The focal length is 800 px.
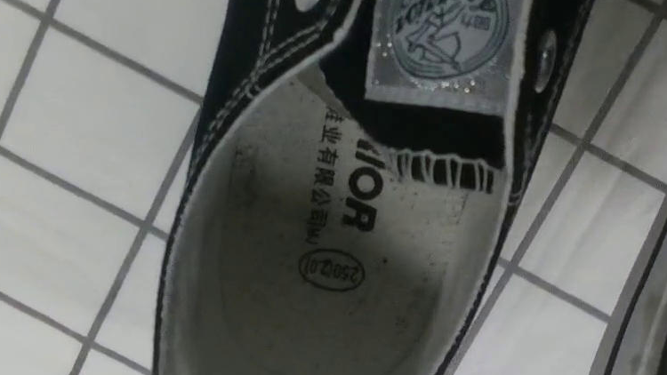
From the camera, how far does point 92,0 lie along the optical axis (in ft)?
0.785

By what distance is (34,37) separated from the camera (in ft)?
0.802

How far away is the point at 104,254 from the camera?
10.02 inches

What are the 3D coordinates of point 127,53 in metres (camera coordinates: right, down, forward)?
(-0.059, -0.039, 0.241)

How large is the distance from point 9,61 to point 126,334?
0.089 m

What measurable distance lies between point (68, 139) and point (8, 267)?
4.5 centimetres

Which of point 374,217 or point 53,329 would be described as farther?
point 53,329

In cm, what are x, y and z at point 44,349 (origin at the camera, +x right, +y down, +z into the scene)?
(-8.8, 5.0, 26.4)

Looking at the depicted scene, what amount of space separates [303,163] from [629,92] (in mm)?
94

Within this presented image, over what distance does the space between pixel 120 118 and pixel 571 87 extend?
13.2 cm

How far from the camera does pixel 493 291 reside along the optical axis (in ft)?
0.779

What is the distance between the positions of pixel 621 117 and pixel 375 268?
82 millimetres

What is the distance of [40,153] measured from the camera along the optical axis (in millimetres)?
251

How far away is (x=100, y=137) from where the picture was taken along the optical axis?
247 millimetres

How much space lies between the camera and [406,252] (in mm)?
224

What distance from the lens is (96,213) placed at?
252 millimetres

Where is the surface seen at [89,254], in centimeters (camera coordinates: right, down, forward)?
(-7.3, 2.0, 25.5)

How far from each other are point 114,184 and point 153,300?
0.038 meters

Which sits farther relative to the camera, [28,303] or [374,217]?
[28,303]

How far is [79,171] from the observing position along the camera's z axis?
0.822 ft
